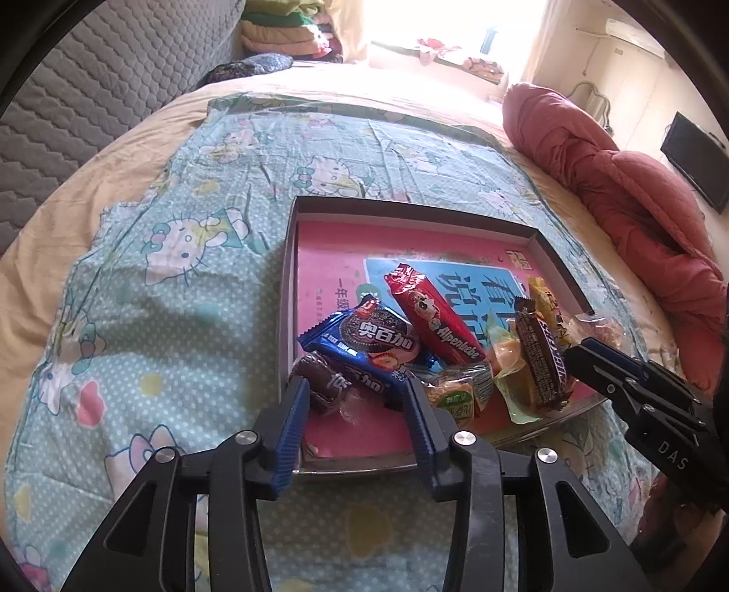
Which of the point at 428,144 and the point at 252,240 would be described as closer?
the point at 252,240

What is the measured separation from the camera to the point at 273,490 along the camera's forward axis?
0.202ft

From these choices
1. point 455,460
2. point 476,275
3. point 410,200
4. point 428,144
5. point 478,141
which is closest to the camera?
point 455,460

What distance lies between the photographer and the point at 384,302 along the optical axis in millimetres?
216

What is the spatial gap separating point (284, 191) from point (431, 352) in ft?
0.778

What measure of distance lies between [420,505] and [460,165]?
19.69 inches

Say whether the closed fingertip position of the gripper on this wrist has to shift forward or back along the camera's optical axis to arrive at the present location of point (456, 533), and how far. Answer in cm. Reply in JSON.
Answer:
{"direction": "back", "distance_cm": 8.4}

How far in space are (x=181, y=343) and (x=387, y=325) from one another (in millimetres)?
137

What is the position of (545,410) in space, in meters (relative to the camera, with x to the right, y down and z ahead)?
(0.126, 0.066, 0.151)

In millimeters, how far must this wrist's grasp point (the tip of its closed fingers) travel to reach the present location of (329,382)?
20

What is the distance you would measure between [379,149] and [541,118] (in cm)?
53.8

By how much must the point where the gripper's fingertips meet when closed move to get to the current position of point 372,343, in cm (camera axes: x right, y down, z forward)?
(0.8, -1.7, 3.4)

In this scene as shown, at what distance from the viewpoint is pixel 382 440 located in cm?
15.0

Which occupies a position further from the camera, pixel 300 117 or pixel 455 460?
pixel 300 117

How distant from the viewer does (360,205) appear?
25.4cm

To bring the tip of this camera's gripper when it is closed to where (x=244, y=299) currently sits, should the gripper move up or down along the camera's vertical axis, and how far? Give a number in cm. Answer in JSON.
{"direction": "up", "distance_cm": 4.4}

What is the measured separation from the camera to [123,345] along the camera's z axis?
0.147 metres

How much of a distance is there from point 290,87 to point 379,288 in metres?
0.737

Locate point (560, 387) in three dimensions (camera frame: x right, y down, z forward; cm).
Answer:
(13.6, 5.1, 15.0)

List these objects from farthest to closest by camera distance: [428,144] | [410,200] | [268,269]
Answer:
[428,144], [410,200], [268,269]

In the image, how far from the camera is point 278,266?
0.721 ft

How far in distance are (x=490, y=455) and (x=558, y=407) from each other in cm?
13.1

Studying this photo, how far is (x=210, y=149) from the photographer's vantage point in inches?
12.59

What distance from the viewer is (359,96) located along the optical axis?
0.606m

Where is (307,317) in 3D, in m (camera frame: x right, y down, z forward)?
(-0.036, 0.003, 0.193)

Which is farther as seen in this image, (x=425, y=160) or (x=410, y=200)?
(x=425, y=160)

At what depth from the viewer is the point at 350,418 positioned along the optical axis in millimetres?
153
